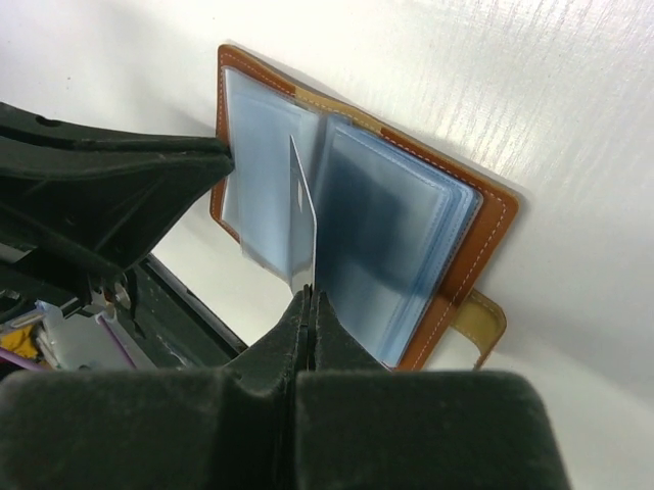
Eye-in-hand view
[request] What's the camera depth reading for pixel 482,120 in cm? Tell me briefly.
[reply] Estimated at 13.2 centimetres.
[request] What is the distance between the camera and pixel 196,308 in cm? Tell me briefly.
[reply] Its depth is about 33.5 centimetres.
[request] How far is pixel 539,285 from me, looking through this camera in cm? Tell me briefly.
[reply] Depth: 13.8 centimetres.
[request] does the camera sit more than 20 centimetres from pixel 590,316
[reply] No
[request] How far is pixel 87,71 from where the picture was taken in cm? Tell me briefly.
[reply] 30.6 centimetres, roughly.
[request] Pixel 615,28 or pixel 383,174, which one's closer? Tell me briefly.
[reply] Closer: pixel 615,28
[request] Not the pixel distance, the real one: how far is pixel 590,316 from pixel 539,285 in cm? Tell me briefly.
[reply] It comes to 1.8 centimetres.
